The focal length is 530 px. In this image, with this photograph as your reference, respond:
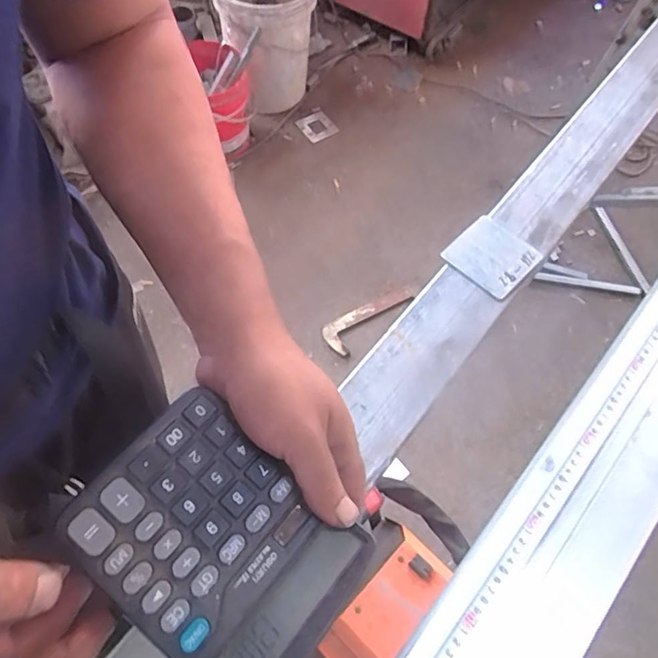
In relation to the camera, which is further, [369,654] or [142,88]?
[369,654]

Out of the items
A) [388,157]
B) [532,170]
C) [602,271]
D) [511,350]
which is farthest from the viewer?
[388,157]

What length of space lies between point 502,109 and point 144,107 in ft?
6.63

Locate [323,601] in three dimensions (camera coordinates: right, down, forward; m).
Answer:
(-0.003, 0.150, 0.290)

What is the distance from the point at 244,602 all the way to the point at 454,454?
3.793 ft

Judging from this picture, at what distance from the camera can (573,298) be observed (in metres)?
1.67

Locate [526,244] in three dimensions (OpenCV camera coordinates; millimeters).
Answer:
(219, -93, 608)

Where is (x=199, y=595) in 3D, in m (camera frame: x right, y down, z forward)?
(-0.069, 0.142, 0.276)

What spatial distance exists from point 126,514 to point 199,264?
0.476 ft

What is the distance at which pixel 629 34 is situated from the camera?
111.7 cm

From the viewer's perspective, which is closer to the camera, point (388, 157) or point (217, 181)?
point (217, 181)

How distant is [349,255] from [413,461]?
68.2 centimetres

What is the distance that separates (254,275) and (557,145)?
54.6 centimetres

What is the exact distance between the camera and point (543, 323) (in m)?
1.53

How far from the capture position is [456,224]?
5.623 ft

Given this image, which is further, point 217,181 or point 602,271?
point 602,271

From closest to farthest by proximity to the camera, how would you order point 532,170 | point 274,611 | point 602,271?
point 274,611
point 532,170
point 602,271

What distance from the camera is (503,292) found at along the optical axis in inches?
22.59

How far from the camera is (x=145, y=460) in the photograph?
29.3 cm

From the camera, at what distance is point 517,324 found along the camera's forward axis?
5.033ft

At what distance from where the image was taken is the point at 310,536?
11.91 inches

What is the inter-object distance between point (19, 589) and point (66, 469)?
0.901ft

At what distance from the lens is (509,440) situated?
1.41 m
